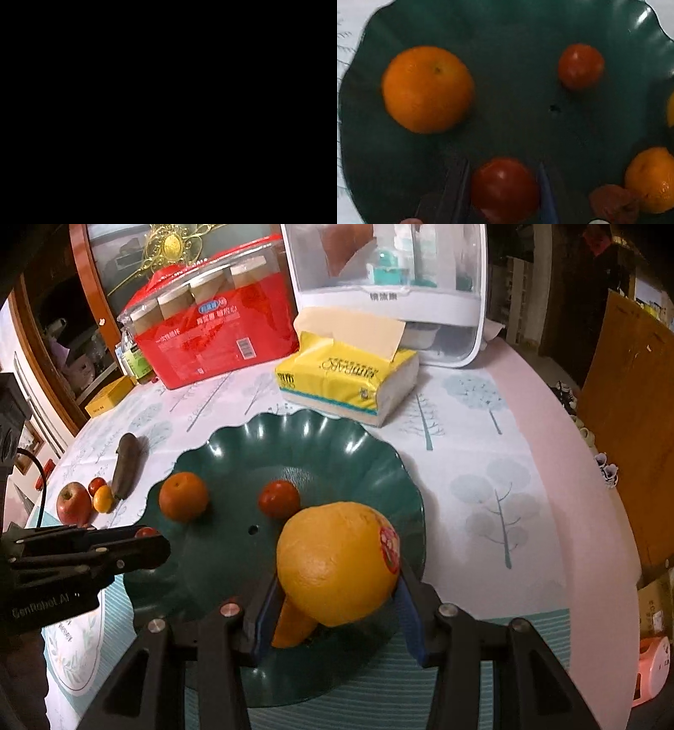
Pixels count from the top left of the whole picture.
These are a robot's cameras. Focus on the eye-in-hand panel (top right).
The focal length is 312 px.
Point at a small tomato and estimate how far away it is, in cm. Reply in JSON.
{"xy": [581, 66], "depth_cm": 17.7}
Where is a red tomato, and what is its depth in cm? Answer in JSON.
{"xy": [504, 194], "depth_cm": 10.4}
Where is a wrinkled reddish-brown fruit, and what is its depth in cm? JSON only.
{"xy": [614, 205], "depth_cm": 14.3}
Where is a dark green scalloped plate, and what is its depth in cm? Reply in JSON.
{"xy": [512, 1], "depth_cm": 21.2}
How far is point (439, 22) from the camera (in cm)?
19.0
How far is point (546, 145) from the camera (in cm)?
17.6
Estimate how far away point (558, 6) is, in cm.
22.0
